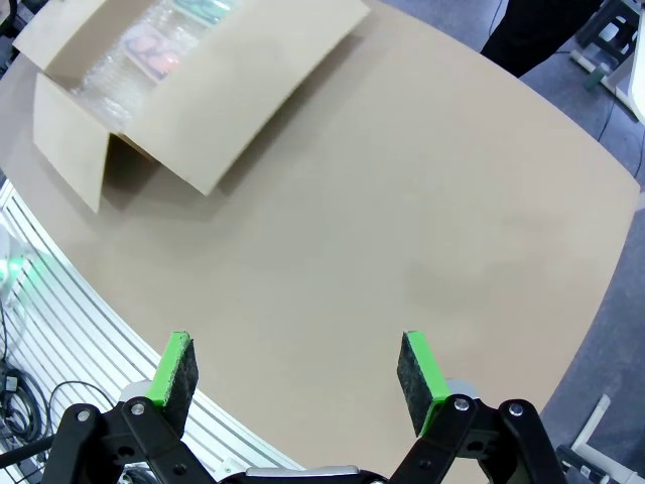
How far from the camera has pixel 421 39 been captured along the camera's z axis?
18.11 inches

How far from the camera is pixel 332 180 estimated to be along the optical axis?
43.7 centimetres

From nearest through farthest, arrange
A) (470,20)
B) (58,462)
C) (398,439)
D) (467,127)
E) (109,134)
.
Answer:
1. (58,462)
2. (109,134)
3. (398,439)
4. (467,127)
5. (470,20)

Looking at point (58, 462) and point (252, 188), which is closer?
point (58, 462)

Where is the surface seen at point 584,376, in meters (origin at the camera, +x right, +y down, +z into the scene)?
(1.015, 0.491, 1.097)

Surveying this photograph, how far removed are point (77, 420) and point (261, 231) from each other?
0.366 metres

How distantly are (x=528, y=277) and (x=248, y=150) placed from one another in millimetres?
390

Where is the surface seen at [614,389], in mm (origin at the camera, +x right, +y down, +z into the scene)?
(1199, 574, 1071)

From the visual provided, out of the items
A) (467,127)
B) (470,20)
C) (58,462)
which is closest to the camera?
(58,462)

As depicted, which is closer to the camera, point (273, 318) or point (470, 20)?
point (273, 318)

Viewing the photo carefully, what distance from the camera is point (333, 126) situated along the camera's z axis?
44.4 centimetres

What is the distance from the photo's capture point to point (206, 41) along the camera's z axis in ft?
1.224

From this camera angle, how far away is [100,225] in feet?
1.506

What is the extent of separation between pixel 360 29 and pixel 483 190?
291mm

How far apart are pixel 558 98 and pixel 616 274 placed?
81.0 cm

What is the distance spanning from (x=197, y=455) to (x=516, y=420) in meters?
0.617

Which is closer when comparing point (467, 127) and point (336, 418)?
point (336, 418)

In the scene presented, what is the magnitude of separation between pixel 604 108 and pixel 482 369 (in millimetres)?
1661

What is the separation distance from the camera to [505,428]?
8.5 cm

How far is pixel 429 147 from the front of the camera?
43.4 cm

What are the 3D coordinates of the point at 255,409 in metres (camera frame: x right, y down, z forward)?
(-0.081, 0.193, 0.407)

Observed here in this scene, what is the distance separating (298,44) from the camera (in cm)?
39.8

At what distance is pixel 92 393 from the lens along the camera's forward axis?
567mm
